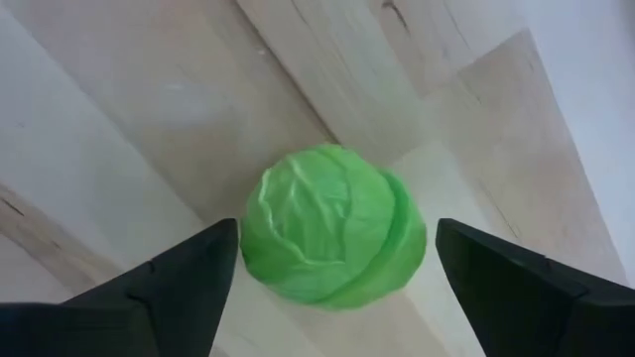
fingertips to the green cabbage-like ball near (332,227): left by 0.6 centimeters / up by 1.3 centimeters / back by 1.9 centimeters
